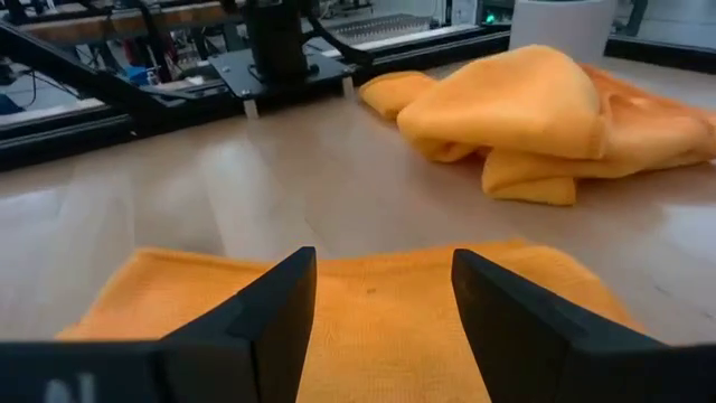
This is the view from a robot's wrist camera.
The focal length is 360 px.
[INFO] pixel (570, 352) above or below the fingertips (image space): below
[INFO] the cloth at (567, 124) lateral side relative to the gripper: right
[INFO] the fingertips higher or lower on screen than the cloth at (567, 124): lower
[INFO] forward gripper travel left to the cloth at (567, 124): 8.7cm
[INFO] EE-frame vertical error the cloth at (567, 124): up: 2.9cm
